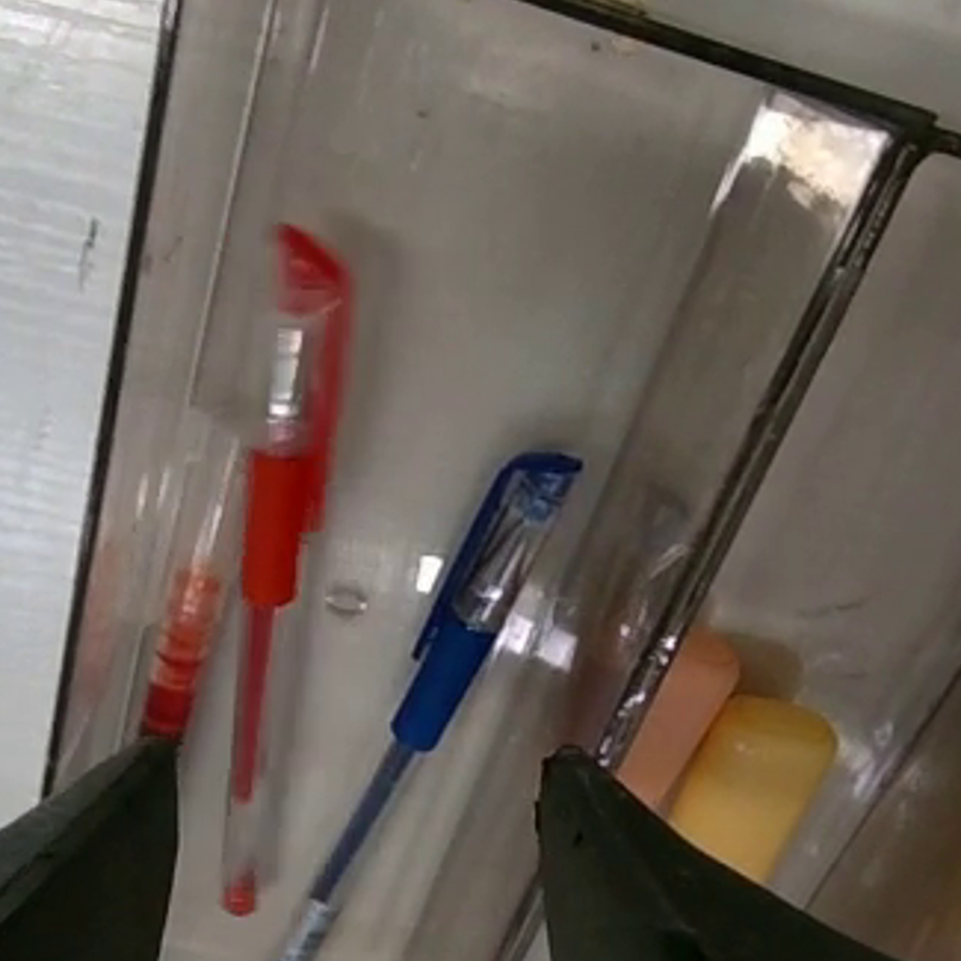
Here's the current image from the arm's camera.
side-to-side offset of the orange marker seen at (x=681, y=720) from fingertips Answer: 5.7 cm right.
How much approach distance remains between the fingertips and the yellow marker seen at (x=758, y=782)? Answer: 3.5 cm.
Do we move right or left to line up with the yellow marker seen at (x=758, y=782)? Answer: Right.
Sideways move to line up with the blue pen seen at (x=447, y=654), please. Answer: 1.5 cm right.
